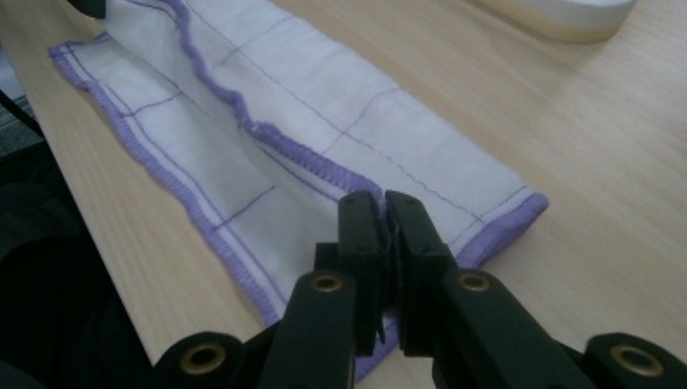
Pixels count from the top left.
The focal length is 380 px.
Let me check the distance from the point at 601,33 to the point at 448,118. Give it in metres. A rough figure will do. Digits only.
0.12

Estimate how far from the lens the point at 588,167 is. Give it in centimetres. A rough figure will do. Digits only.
19

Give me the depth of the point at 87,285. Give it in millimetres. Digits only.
254

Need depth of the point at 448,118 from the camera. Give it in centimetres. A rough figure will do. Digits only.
21

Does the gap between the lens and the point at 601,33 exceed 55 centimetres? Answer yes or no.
no

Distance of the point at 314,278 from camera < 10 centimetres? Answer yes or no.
yes

